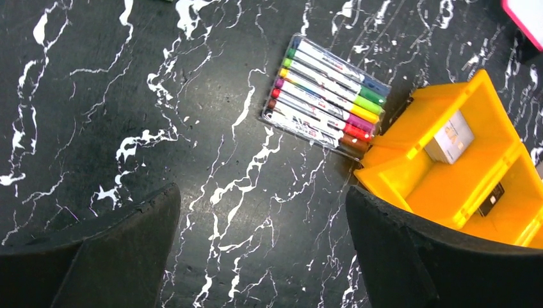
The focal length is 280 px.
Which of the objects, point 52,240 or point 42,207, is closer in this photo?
point 52,240

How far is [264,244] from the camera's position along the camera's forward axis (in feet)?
1.123

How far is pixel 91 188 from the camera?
27.4 centimetres

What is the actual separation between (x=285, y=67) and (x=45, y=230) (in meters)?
0.294

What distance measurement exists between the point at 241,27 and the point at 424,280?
0.951 feet

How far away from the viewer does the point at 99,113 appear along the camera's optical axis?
0.267 m

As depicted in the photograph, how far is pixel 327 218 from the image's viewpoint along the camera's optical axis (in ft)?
1.199

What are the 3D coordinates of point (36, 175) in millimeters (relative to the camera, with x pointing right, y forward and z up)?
(-217, 258, -18)

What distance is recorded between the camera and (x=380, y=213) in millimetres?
104

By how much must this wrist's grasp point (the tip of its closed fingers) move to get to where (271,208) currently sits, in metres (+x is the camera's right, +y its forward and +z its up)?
(0.009, 0.189, -0.046)

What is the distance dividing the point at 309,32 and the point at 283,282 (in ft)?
1.022

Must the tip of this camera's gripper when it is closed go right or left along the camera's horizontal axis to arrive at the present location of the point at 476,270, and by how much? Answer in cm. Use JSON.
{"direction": "right", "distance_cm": 4.6}

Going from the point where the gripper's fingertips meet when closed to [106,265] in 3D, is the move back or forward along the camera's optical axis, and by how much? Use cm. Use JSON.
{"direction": "back", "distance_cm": 6.9}

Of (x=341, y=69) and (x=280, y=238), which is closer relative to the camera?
(x=341, y=69)

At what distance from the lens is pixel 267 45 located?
309 millimetres

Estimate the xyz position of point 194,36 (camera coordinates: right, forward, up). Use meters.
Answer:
(-0.074, 0.284, 0.124)

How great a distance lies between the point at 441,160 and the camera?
389 mm

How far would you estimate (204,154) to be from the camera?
0.998ft

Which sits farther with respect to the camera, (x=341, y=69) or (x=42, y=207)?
(x=341, y=69)

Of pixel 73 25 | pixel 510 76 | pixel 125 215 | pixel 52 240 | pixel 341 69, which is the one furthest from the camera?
pixel 510 76

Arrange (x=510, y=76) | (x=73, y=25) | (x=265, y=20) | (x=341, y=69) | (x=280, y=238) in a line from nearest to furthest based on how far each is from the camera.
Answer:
(x=73, y=25) → (x=265, y=20) → (x=341, y=69) → (x=280, y=238) → (x=510, y=76)

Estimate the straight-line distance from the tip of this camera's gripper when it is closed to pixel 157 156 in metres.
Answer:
0.180

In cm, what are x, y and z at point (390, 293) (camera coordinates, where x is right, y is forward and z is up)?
(4.3, 9.6, -4.8)

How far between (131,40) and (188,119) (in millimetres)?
91

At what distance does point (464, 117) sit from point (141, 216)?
420 millimetres

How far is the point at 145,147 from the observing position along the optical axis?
0.933 feet

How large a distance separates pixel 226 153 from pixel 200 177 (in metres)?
0.039
